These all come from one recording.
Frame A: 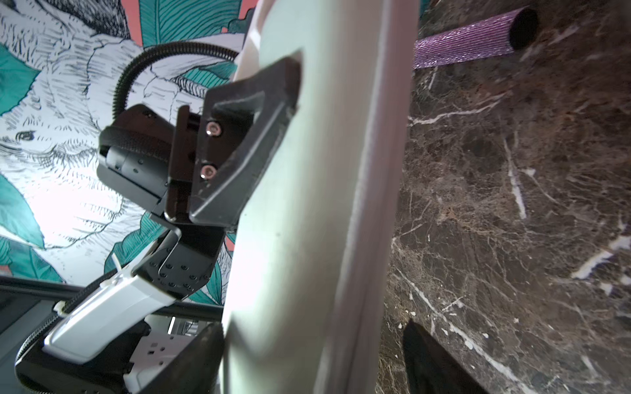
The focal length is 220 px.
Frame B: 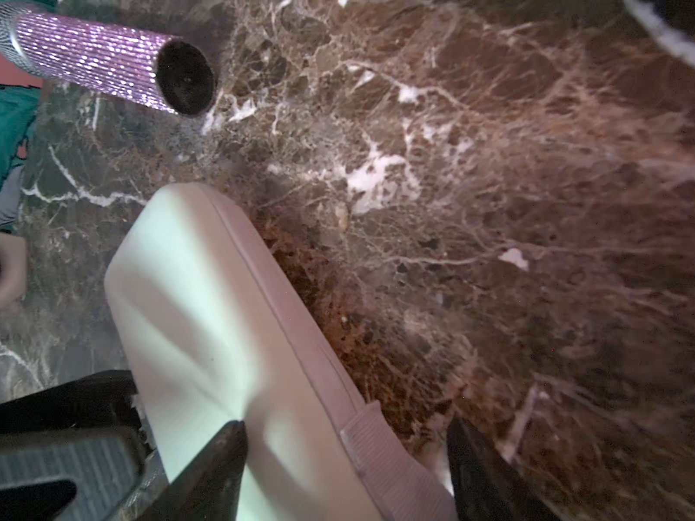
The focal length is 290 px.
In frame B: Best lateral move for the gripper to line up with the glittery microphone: left.
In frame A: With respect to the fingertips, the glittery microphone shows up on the right side of the frame.
